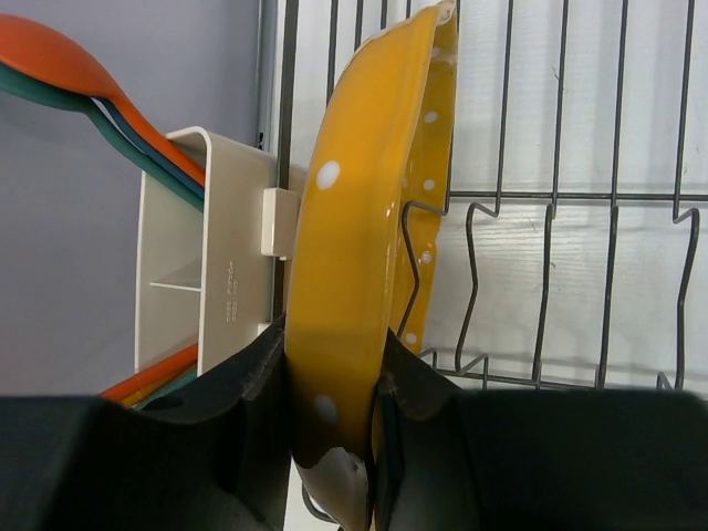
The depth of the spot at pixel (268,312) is 19cm.
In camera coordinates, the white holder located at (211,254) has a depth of 16cm.
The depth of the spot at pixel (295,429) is 10cm.
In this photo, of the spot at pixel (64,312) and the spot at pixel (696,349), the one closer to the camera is the spot at pixel (64,312).
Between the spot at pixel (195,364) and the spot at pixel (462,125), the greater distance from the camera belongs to the spot at pixel (462,125).
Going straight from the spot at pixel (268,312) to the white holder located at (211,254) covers 4cm.
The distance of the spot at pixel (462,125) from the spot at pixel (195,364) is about 21cm.
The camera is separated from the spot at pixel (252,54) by 32cm.
